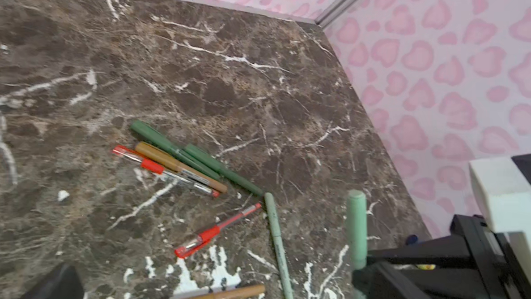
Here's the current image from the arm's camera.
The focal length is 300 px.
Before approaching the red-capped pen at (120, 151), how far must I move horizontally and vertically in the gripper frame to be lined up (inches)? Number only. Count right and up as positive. [-4.8, -4.6]
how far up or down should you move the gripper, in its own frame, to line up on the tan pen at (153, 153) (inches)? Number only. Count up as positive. -5.2
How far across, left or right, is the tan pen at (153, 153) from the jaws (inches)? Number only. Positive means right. -3.4
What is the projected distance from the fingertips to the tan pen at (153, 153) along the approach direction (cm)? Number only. 25.1
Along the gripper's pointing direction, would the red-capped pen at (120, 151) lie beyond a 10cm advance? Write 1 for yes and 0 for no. 1
